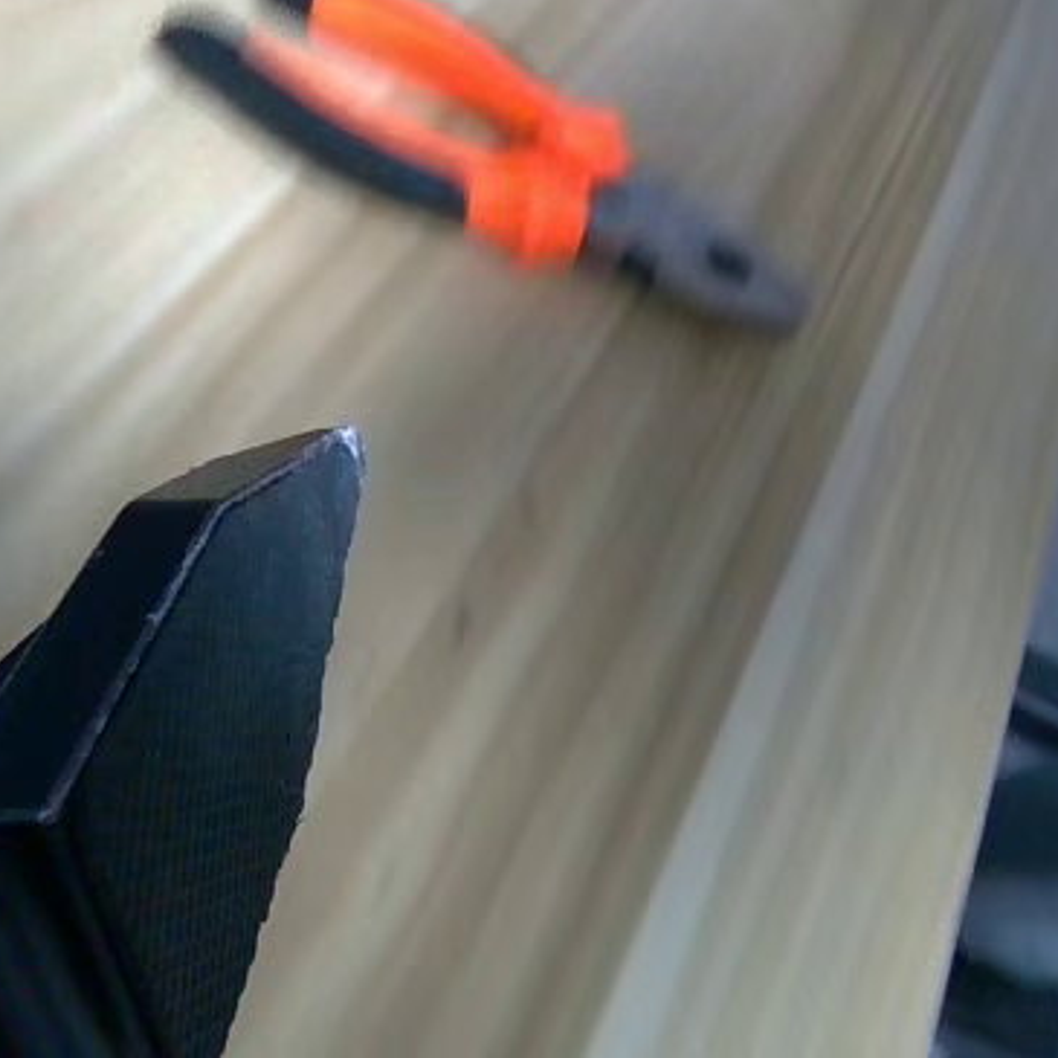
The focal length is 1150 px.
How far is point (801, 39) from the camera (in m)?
0.344
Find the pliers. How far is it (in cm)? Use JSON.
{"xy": [555, 195], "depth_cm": 25.3}
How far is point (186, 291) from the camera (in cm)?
23.6
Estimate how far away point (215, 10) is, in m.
0.283
